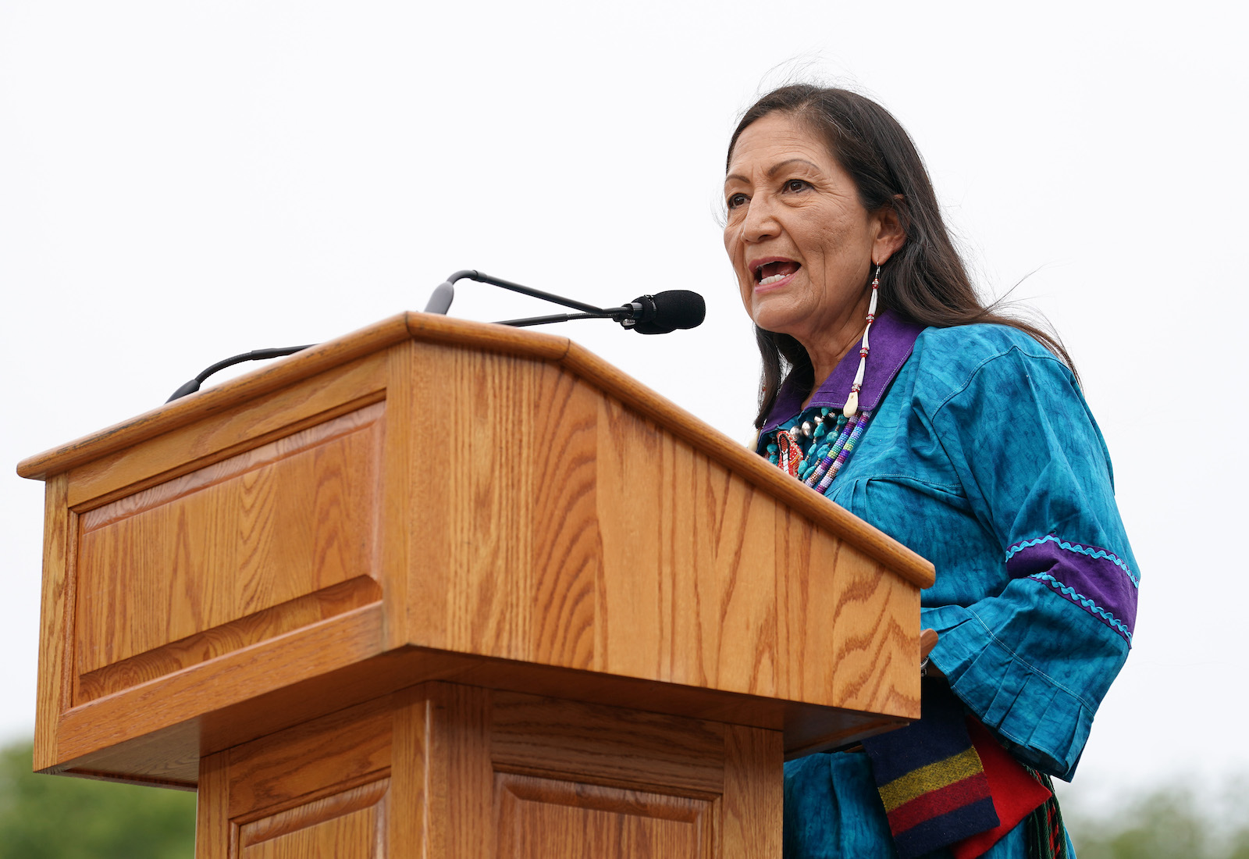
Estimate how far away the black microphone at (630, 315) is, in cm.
590.0
